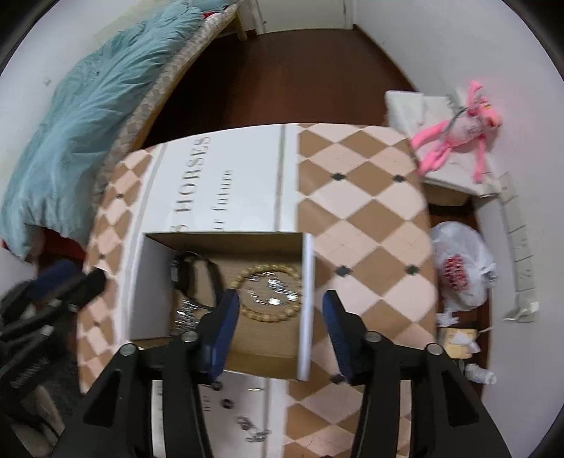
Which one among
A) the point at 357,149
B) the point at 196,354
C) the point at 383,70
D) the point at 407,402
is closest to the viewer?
the point at 196,354

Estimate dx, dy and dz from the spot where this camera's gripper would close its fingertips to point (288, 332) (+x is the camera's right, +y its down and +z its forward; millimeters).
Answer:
(7, 62, 88)

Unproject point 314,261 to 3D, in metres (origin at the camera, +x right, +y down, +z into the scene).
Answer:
(0.038, 0.024, 0.239)

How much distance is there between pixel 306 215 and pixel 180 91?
159.2 cm

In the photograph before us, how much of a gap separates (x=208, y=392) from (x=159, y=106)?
800 millimetres

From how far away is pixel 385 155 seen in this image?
26.7 centimetres

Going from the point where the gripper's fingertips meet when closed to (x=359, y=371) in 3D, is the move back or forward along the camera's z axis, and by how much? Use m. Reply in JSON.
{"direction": "back", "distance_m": 0.065}

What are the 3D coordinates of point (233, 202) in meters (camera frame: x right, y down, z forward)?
(-0.061, -0.049, 0.279)

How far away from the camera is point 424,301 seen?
20.2 centimetres

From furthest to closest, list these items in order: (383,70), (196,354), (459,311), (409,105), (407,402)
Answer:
(383,70), (409,105), (459,311), (407,402), (196,354)

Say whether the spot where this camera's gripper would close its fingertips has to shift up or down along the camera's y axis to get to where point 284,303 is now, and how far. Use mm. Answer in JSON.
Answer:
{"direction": "down", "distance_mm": 32}

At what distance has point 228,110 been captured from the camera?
39.51 inches

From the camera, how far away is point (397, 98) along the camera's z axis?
60.7 centimetres

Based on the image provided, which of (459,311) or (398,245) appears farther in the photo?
(459,311)

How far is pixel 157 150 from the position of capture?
1.135 ft

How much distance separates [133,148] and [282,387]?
0.666m

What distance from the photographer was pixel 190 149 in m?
0.327

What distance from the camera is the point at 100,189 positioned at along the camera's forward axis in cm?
38.6

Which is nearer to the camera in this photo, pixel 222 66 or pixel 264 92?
pixel 264 92

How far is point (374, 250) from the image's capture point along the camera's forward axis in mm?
231

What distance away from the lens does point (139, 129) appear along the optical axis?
0.473 metres

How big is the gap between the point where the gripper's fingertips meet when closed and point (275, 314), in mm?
101

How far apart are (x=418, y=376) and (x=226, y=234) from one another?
0.176 meters

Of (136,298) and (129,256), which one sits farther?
(129,256)

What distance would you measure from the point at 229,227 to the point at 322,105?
96.0cm

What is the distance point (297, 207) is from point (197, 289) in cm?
15.8

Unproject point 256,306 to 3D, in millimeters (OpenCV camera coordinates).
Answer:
(-26, 73, 231)
